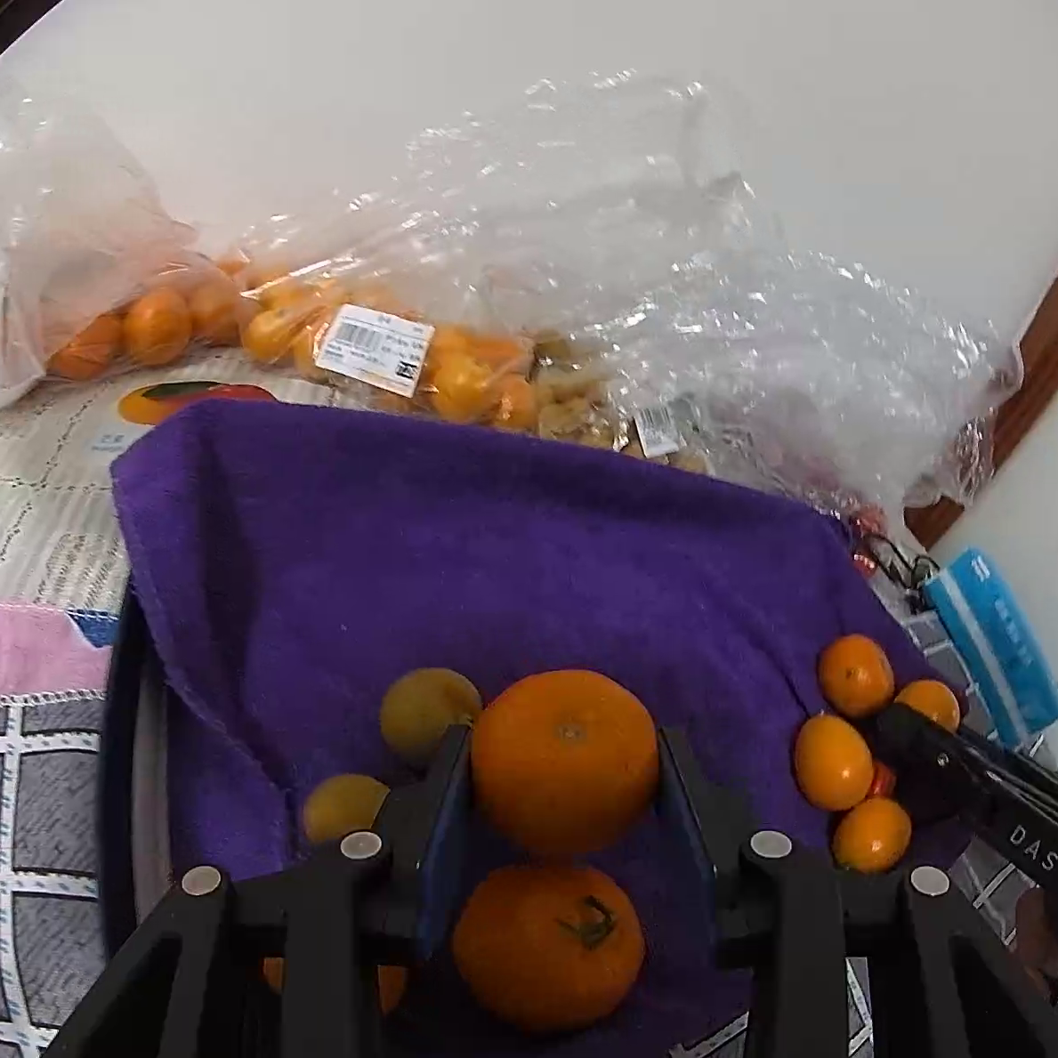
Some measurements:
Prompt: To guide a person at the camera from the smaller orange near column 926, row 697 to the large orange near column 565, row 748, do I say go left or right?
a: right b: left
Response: b: left

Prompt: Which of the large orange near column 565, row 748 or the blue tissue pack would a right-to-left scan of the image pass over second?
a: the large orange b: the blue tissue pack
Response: a: the large orange

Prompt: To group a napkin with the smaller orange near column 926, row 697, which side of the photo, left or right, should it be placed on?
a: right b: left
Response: a: right

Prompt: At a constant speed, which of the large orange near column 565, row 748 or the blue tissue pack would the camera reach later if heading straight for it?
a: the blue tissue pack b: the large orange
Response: a: the blue tissue pack

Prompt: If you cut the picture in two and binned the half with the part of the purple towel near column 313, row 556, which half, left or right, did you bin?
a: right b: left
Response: b: left

